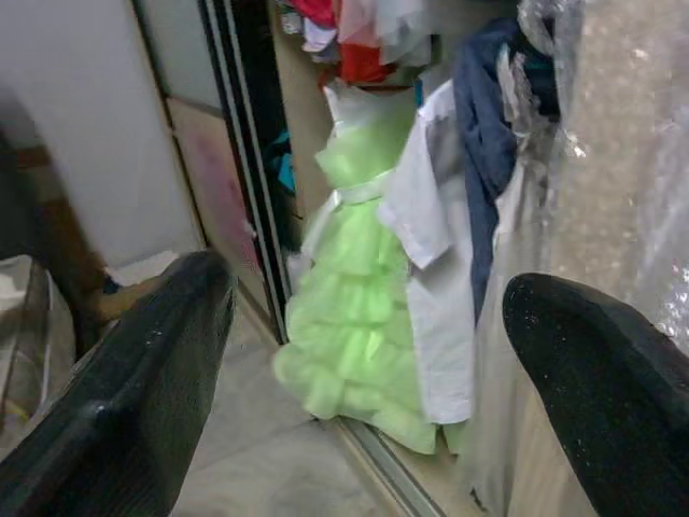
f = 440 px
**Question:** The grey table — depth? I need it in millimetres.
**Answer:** I don't see a grey table.

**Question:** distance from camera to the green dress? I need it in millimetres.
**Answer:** 792 mm or so.

